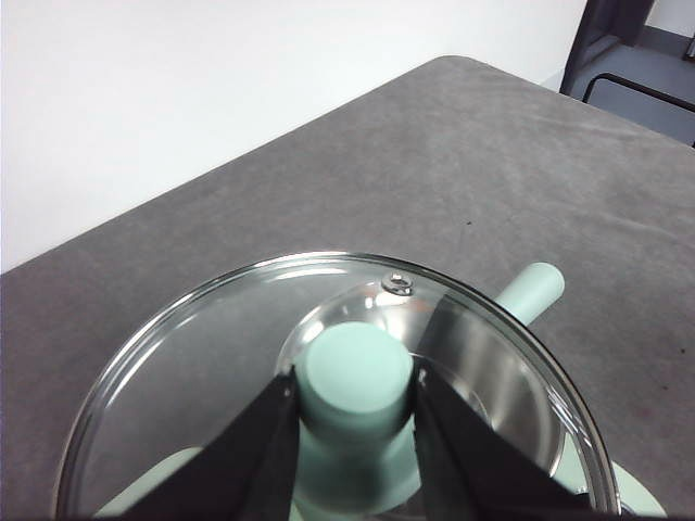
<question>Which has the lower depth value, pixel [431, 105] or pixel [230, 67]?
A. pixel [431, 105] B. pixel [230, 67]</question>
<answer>B</answer>
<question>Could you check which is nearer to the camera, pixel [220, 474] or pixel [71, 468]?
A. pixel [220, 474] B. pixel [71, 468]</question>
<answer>A</answer>
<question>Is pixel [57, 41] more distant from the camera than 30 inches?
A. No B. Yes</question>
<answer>A</answer>
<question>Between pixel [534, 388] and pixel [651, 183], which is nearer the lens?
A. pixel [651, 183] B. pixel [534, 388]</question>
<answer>B</answer>
